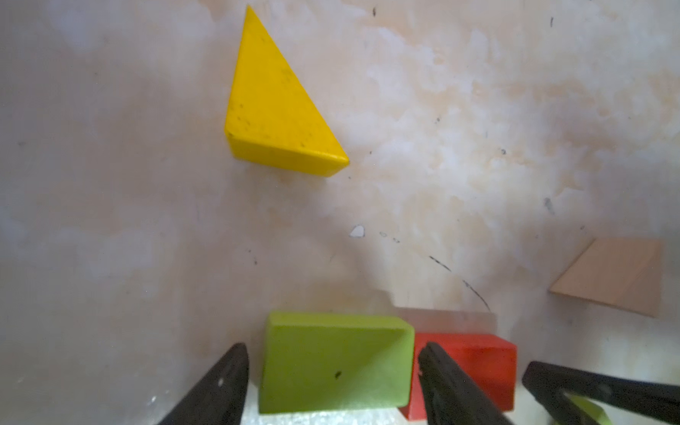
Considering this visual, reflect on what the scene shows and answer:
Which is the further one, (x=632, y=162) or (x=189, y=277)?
(x=632, y=162)

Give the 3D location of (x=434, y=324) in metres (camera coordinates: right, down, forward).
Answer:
(0.047, 0.052, 0.130)

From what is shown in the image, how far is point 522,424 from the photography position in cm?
14.4

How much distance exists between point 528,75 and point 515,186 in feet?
0.21

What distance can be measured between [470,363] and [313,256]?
0.274 ft

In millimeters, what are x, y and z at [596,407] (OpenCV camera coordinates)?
(138, 98, 142)

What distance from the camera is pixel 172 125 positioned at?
0.319 feet

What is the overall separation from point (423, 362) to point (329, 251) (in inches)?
2.09

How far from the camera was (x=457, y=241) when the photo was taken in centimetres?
13.6

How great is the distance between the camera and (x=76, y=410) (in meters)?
0.08

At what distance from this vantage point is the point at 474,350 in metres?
0.12

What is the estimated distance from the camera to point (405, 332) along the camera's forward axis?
107 mm

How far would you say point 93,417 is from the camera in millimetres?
85

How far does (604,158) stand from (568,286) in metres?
0.09

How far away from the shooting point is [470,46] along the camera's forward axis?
0.480 ft

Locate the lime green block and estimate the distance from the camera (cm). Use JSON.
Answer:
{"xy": [335, 362], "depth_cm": 9.7}

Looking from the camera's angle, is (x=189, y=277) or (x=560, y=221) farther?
(x=560, y=221)

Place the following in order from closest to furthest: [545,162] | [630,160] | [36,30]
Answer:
[36,30] → [545,162] → [630,160]
